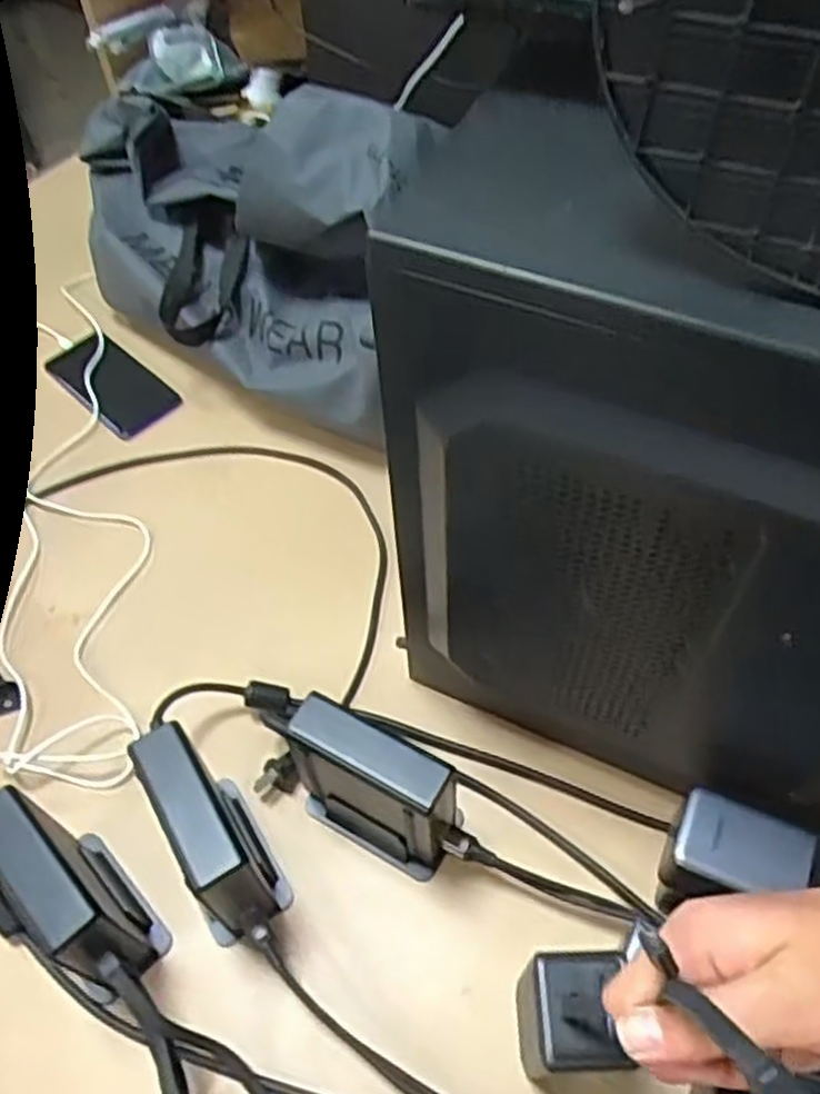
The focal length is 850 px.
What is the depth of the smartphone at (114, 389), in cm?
90.8
